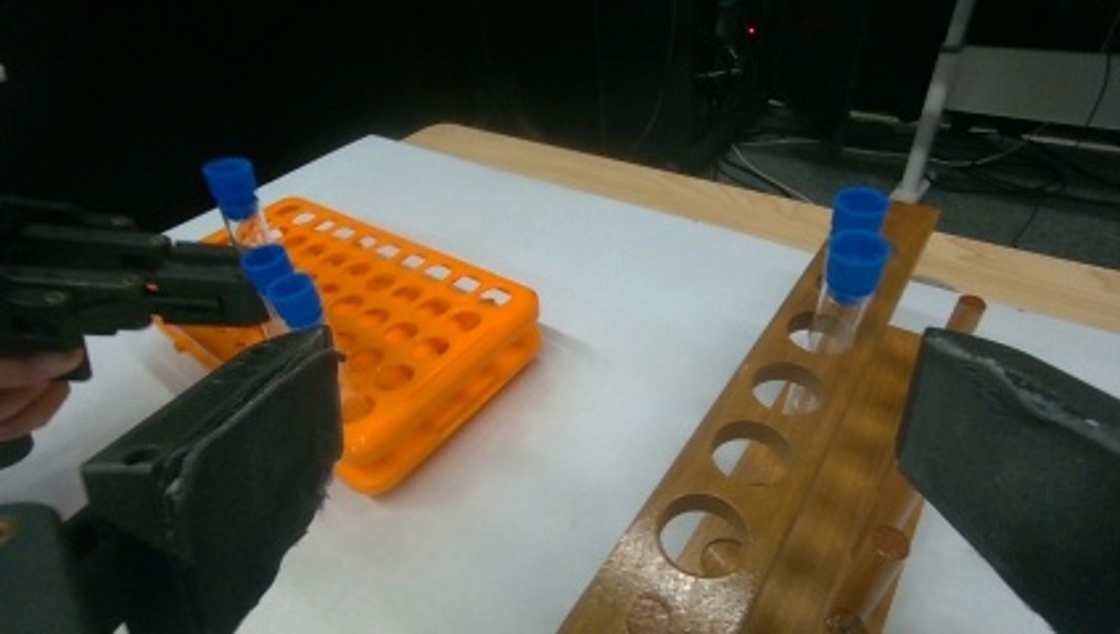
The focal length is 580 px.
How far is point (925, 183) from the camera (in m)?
1.548
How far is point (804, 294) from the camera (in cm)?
21.5
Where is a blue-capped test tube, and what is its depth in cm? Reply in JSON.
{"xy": [231, 178], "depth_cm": 20.6}
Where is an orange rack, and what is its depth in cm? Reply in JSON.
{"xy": [434, 320], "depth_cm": 28.7}
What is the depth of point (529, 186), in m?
0.497
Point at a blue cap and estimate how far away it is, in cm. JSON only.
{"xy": [857, 246], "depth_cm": 17.2}
